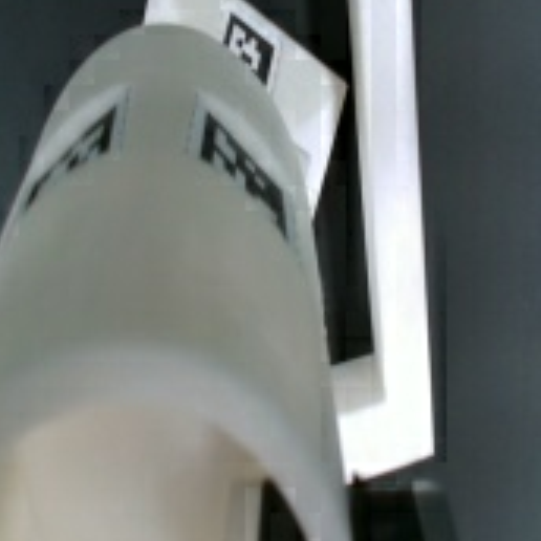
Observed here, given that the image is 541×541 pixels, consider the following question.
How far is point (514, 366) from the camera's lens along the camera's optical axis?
9.77 inches

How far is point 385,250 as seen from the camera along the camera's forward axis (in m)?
0.208

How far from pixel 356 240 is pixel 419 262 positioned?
0.036m

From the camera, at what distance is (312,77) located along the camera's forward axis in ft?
0.697

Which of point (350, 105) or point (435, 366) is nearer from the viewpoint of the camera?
point (350, 105)

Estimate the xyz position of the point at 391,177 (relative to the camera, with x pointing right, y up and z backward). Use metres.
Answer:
(0.050, 0.022, -0.202)

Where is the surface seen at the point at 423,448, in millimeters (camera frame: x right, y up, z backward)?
(70, -46, -227)

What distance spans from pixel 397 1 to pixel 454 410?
0.126 meters

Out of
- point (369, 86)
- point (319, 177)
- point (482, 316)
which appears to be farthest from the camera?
point (482, 316)

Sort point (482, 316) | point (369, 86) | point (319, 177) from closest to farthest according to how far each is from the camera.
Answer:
1. point (369, 86)
2. point (319, 177)
3. point (482, 316)

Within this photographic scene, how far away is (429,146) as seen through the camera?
22.9 cm

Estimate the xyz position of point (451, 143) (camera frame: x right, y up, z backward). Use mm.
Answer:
(85, 34, -229)

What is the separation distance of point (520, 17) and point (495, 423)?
11.5 cm

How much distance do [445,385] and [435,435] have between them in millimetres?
16

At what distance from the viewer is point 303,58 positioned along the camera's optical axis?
0.212m

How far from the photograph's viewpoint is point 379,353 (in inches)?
8.67

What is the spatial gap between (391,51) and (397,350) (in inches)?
2.88

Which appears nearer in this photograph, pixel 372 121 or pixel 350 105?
pixel 372 121

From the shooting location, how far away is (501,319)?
244 millimetres

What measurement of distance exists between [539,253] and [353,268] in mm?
92

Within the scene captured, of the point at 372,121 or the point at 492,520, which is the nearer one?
the point at 372,121

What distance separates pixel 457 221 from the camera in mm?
235

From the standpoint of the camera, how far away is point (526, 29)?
0.721 feet
